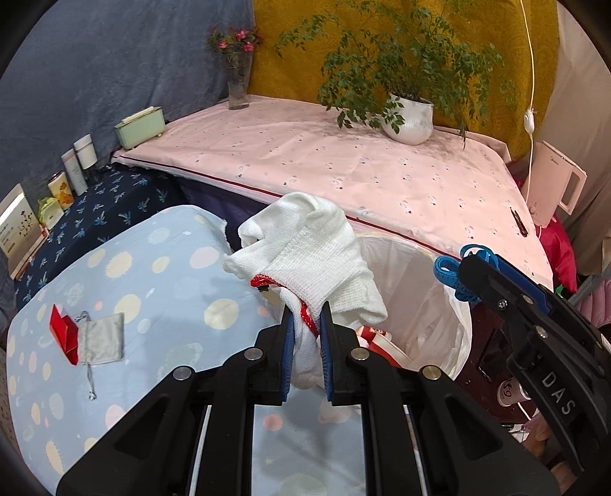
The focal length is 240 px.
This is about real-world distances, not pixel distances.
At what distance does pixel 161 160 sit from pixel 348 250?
631mm

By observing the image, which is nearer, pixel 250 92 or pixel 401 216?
pixel 401 216

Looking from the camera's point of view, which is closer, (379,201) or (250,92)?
(379,201)

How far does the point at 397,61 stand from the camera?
411 mm

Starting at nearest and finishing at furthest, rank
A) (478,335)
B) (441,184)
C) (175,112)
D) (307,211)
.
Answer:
1. (307,211)
2. (441,184)
3. (478,335)
4. (175,112)

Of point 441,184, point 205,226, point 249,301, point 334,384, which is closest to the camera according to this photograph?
point 334,384

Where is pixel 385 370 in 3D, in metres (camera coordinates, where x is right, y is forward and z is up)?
(0.026, 0.067, -0.041)

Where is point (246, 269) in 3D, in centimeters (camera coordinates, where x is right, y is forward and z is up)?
(-3.6, 13.7, -1.3)

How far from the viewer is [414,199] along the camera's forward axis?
1.278 feet

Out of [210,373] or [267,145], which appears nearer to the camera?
[210,373]

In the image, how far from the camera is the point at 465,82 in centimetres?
43.6

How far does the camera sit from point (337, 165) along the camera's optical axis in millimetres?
474

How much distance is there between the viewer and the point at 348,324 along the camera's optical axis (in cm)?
13.6

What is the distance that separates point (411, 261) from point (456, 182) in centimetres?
27.8

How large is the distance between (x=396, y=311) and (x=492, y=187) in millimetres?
428

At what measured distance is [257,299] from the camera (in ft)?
0.969

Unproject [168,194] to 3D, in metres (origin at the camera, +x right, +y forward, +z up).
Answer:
(-0.482, 0.706, 0.186)

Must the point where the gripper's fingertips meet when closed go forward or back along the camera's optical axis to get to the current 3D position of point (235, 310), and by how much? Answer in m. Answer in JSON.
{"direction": "forward", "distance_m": 0.146}

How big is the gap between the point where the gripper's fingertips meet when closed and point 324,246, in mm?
37

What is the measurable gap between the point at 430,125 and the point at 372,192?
1.242 feet

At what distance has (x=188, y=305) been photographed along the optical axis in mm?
278

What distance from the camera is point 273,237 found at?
0.449 feet

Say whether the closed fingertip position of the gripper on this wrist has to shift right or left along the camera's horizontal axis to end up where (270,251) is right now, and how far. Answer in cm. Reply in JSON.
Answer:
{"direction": "left", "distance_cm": 2.1}

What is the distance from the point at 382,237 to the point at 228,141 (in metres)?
0.505

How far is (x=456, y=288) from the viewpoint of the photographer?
0.413ft

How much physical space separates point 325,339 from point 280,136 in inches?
24.30

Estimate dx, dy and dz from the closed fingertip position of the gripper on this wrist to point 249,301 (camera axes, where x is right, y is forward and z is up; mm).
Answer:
(-72, 157, -34)
